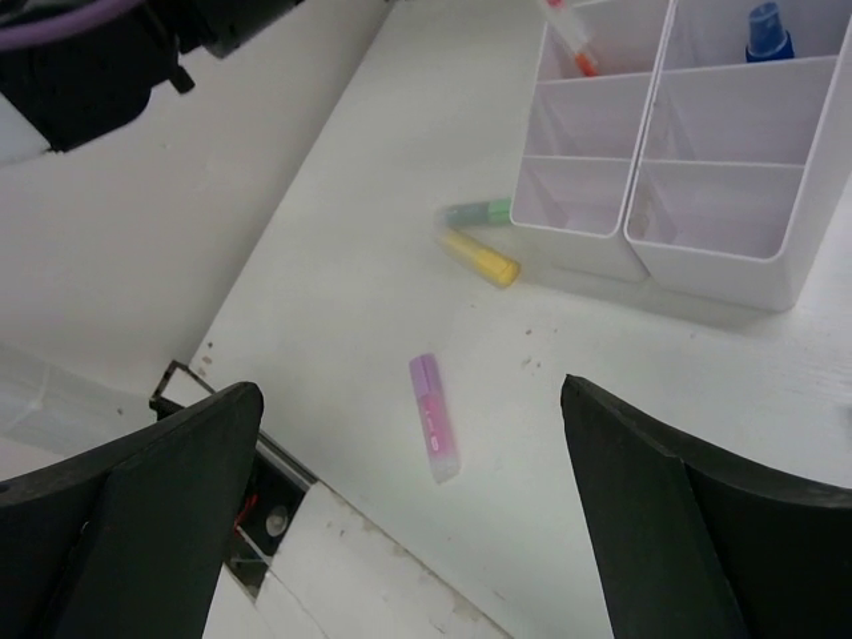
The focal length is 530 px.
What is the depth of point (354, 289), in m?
0.615
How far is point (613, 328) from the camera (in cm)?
40.0
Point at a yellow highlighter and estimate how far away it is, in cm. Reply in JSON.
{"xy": [493, 265], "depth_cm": 48.0}
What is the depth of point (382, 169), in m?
0.685
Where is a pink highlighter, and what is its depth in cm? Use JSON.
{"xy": [442, 451], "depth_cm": 43.4}
